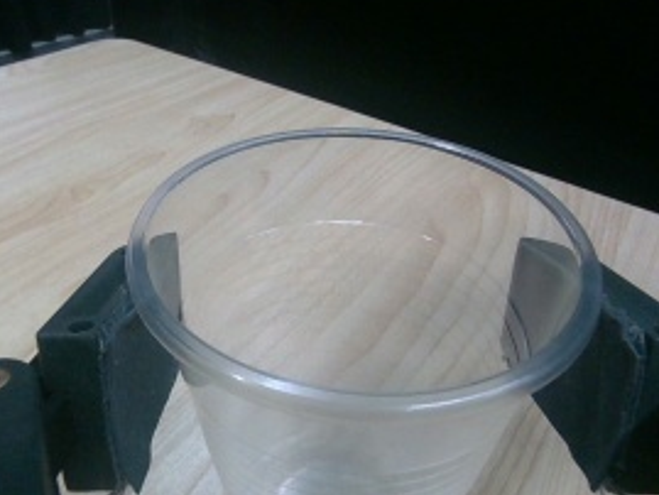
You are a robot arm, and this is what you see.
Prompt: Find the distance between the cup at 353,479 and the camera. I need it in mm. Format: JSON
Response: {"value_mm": 70}

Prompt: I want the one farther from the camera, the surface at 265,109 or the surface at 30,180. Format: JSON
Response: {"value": "surface at 265,109"}

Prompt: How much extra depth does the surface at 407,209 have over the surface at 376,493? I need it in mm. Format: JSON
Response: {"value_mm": 29}

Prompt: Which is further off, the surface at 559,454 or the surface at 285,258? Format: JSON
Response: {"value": "surface at 559,454"}

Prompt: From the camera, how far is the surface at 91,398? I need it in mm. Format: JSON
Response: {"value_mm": 67}

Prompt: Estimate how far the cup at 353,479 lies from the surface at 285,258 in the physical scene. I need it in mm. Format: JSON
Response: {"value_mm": 50}

